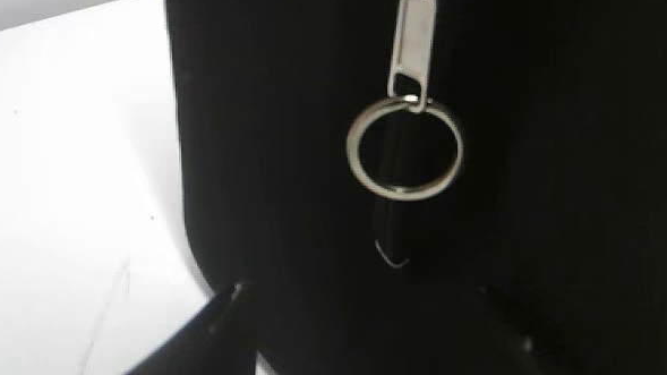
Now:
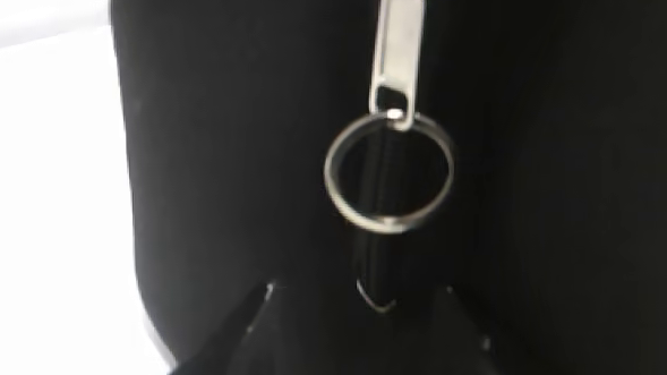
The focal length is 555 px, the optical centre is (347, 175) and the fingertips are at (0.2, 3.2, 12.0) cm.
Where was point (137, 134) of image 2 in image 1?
[187, 100]
